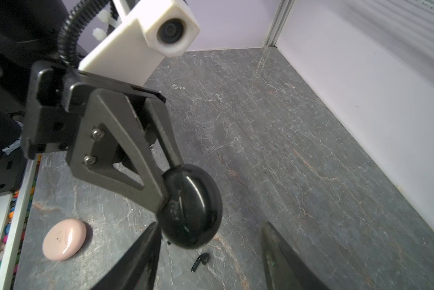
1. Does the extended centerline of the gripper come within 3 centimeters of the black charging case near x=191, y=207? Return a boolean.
true
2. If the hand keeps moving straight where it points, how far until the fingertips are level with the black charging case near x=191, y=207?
0.3 inches
